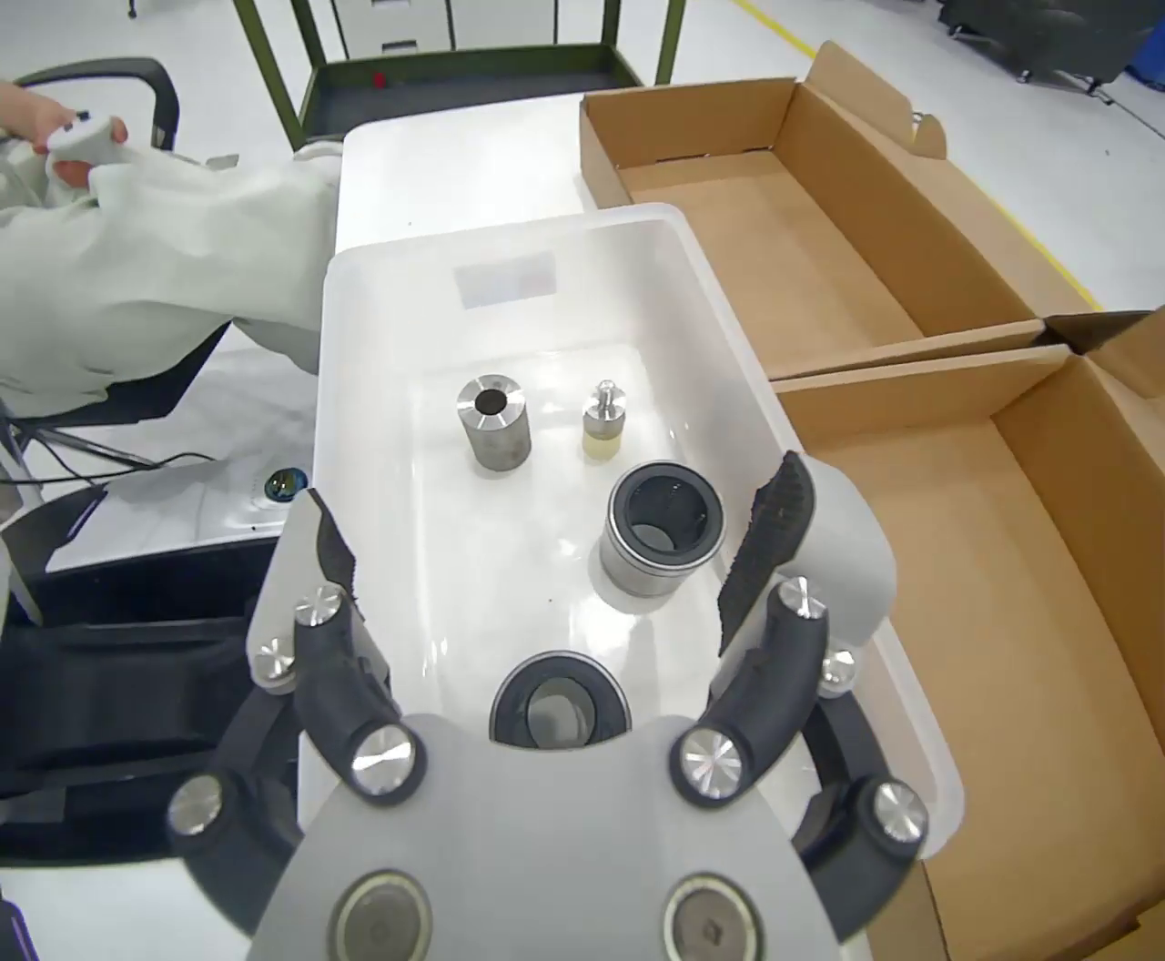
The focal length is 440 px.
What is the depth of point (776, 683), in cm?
6.9
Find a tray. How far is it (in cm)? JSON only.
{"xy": [510, 235], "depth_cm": 23.3}
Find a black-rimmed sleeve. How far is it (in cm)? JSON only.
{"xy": [663, 530], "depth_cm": 24.9}
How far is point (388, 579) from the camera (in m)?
0.25
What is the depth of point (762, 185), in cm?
40.9
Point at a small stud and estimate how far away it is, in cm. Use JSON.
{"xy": [602, 421], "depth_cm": 24.0}
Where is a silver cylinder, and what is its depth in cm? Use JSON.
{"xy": [493, 421], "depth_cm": 23.3}
